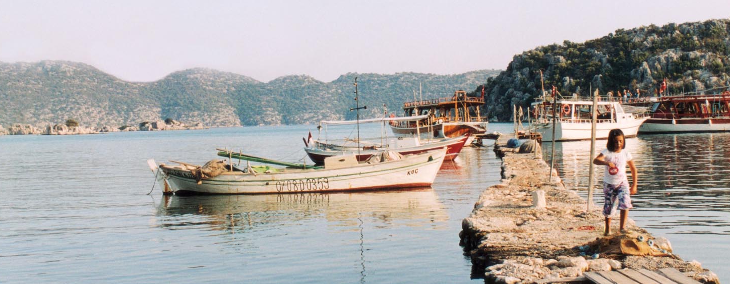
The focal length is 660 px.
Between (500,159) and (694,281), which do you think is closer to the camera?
(694,281)

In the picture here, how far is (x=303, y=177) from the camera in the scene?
26.2 m

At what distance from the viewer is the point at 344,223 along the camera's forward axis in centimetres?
1848

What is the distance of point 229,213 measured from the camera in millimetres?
22002

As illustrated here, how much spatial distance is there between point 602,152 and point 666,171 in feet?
69.2

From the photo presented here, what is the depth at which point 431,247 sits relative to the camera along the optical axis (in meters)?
14.1

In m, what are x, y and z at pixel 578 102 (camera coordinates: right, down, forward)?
(18.07, -3.33, 55.33)

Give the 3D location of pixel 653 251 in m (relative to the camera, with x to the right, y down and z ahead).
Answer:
(4.09, 1.56, 9.25)

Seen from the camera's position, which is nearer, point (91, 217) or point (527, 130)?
point (91, 217)

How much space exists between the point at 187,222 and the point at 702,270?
15.6 m

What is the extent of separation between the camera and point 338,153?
132 feet

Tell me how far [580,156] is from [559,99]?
27.5 meters

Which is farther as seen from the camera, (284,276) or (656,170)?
(656,170)

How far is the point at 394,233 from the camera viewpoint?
16211mm

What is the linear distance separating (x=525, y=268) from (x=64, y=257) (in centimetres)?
1101

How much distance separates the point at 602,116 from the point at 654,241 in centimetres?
5550

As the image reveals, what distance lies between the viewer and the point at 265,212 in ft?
71.4

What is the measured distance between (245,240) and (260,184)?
1009 cm

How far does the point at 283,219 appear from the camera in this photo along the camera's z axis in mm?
19849

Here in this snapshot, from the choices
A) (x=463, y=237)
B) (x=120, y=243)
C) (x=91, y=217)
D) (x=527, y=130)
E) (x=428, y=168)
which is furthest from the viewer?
(x=527, y=130)

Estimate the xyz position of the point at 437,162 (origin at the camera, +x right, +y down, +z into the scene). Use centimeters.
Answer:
(301, 84, 2752)

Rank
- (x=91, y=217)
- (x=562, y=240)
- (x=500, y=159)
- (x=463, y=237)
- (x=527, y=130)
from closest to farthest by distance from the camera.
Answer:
1. (x=562, y=240)
2. (x=463, y=237)
3. (x=91, y=217)
4. (x=500, y=159)
5. (x=527, y=130)

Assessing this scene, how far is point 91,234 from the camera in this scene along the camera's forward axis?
61.5 feet
